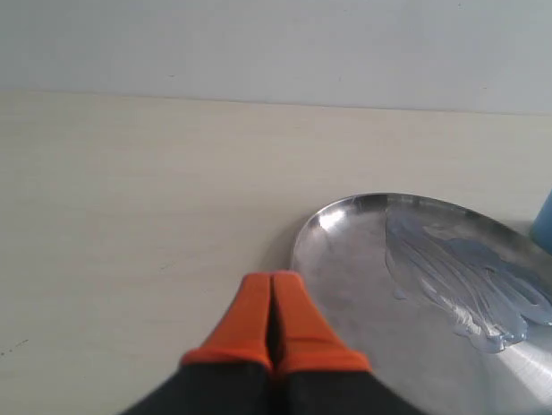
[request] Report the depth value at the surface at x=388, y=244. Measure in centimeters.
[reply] About 42.0 cm
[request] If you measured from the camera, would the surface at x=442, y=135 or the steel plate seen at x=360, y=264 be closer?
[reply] The steel plate seen at x=360, y=264
